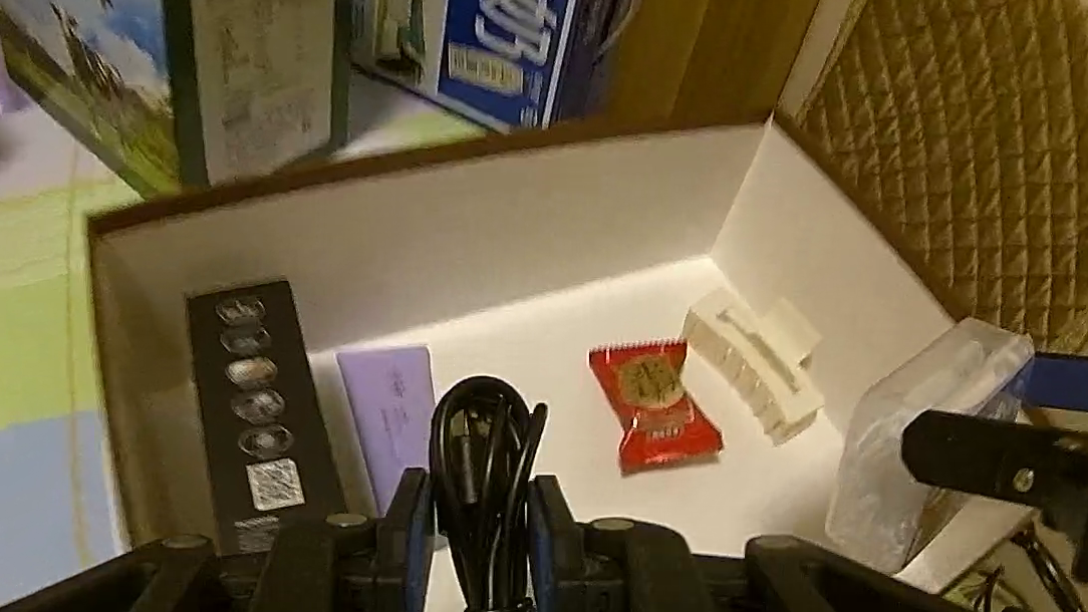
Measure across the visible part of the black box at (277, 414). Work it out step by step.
Actual size ~ 4.2 cm
Edges: (201, 425), (320, 408)
Size in pixels = sqrt((320 - 201)**2 + (425 - 408)**2) = 120 px
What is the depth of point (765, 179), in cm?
39.4
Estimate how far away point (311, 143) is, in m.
0.447
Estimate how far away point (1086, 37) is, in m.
0.487
